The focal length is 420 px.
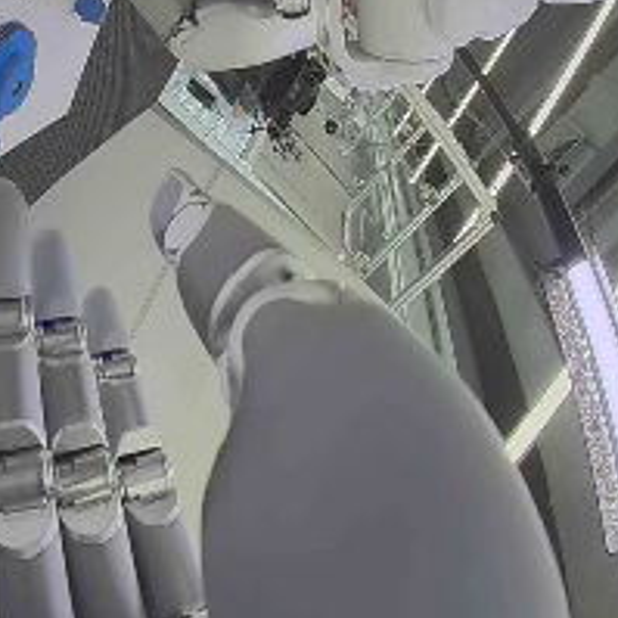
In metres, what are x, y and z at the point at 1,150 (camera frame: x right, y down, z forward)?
(-0.258, -0.121, 0.291)

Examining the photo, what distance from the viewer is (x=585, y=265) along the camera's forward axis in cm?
63.9

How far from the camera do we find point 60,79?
1.081ft

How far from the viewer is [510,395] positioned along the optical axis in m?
2.65

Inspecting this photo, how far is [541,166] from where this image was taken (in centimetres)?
72.4

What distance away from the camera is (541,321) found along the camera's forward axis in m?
2.61

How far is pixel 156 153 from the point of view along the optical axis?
1.30 m

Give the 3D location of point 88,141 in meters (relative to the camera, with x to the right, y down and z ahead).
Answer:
(-0.304, -0.202, 0.529)

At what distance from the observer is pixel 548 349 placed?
8.290 feet

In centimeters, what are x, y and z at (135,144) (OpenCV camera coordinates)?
(-54.5, -44.4, 125.2)

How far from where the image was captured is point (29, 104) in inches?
11.69

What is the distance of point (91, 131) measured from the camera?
1.710 feet
